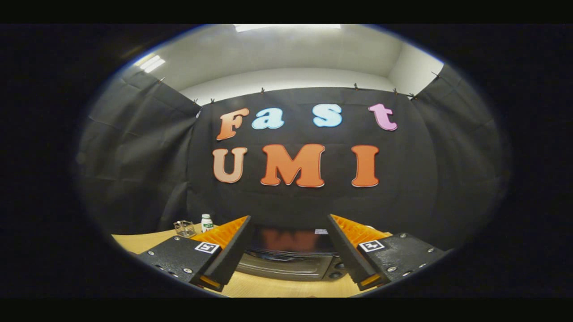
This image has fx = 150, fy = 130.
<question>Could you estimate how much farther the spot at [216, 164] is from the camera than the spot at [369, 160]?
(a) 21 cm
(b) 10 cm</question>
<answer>(a) 21 cm</answer>
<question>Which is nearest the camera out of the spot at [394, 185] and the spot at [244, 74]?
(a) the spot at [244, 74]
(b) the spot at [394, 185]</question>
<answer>(b) the spot at [394, 185]</answer>
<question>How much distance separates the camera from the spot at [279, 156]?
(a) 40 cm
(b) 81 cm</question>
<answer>(b) 81 cm</answer>
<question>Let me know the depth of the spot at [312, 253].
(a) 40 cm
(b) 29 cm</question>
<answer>(b) 29 cm</answer>
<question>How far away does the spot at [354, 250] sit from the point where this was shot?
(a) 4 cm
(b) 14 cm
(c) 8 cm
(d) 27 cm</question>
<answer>(c) 8 cm</answer>
